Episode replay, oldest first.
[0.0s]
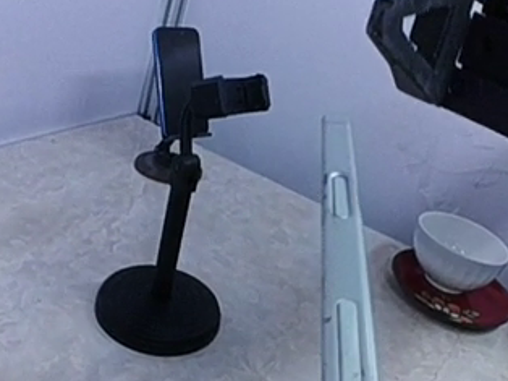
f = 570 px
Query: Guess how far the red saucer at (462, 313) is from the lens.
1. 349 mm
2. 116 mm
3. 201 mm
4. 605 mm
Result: 4. 605 mm
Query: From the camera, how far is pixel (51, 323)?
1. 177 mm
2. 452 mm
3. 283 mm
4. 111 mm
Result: 2. 452 mm
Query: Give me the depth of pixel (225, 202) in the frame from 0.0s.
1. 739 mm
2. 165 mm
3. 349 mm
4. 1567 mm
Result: 1. 739 mm
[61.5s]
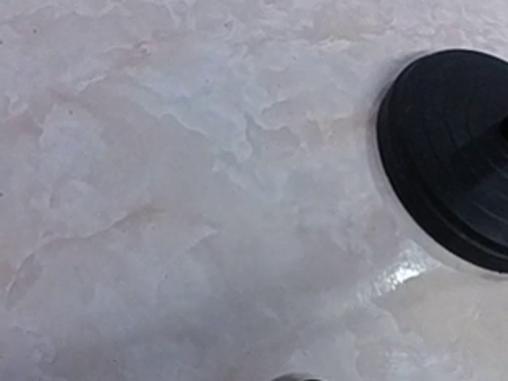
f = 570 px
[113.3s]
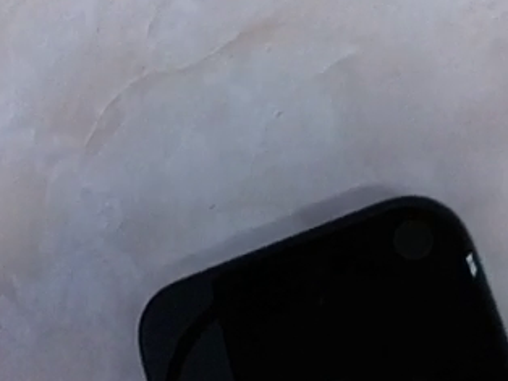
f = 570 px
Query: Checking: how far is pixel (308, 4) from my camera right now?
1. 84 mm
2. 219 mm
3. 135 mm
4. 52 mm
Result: 3. 135 mm
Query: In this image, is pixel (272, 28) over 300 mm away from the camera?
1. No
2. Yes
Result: 1. No
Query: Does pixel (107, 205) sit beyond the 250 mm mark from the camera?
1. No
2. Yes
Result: 1. No
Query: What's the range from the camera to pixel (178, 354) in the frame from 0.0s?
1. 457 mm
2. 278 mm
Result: 1. 457 mm
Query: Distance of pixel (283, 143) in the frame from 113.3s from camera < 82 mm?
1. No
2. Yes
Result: 1. No
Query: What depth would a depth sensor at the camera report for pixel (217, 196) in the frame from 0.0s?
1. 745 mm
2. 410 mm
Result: 1. 745 mm
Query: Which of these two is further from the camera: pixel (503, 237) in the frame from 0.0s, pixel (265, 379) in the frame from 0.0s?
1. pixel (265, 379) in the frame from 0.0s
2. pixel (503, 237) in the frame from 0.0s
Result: 2. pixel (503, 237) in the frame from 0.0s
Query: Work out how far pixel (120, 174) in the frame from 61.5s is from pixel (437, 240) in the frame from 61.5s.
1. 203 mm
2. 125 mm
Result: 2. 125 mm
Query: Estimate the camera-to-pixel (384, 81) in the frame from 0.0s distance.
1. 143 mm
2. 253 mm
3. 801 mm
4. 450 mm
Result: 3. 801 mm
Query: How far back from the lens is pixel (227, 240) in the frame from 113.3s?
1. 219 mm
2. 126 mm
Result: 2. 126 mm
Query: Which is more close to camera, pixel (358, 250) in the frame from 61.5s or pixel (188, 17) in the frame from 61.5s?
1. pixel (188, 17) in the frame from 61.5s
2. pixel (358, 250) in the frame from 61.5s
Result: 2. pixel (358, 250) in the frame from 61.5s
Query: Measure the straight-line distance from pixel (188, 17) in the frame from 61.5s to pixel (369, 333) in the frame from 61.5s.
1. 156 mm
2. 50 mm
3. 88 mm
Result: 1. 156 mm
